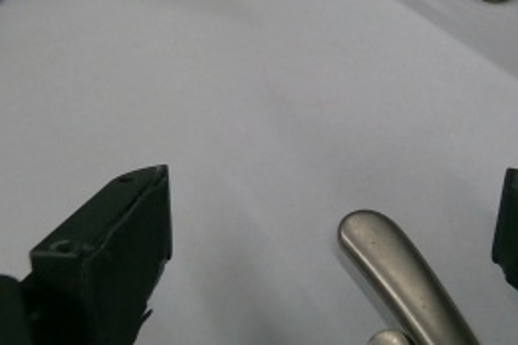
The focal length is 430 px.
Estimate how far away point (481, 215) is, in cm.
13.4
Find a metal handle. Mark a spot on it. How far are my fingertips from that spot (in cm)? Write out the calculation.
Where the fingertips would meet: pixel (323, 181), depth ≈ 11.2 cm
Metal handle: pixel (378, 246), depth ≈ 12.6 cm
Ahead = object depth - fingertip depth = 12.6 - 11.2 = 1.4 cm
Right of the fingertips ≈ 1.7 cm
Down from the fingertips ≈ 2.0 cm
Distance = sqrt(ahead^2 + right^2 + down^2) = sqrt(1.4^2 + 1.7^2 + 2.0^2) = 3.0 cm
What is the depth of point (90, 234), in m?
0.06
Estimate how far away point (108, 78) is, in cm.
18.4
